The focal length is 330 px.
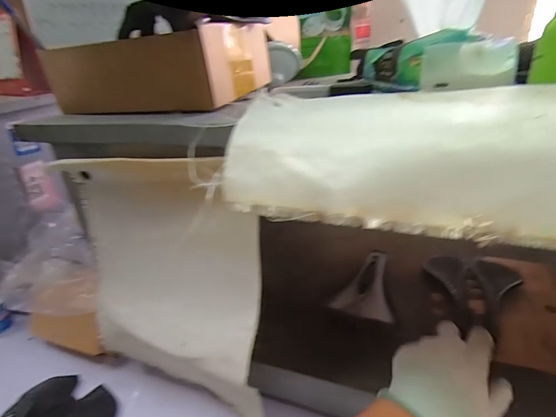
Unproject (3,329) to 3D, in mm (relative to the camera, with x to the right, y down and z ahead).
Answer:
(-573, 253, 681)

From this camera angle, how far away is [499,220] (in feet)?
0.676

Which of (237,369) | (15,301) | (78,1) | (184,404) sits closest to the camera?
(237,369)

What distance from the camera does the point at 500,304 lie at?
0.516 meters

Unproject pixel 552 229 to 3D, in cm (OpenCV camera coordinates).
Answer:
(16.4, 1.3, 19.4)

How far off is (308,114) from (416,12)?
231 mm

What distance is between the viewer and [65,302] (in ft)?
1.840

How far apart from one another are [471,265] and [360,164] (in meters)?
0.516

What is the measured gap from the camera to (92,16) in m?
0.684

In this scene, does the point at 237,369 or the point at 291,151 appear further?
the point at 237,369

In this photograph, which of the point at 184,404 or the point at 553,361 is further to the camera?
the point at 184,404

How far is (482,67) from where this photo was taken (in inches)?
12.73

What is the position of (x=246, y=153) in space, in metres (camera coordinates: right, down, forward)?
(-0.025, -0.043, 0.256)

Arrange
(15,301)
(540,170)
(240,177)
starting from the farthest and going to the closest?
(15,301), (240,177), (540,170)

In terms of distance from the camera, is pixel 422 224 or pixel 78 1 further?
pixel 78 1

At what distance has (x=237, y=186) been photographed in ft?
0.847

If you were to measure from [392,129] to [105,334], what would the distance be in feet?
1.650

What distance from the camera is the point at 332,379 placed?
0.495 metres

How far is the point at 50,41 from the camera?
25.65 inches

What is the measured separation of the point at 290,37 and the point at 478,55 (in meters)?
0.328

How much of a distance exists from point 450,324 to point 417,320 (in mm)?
117

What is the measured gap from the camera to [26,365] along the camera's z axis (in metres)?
0.714

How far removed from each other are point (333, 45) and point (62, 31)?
1.797 feet
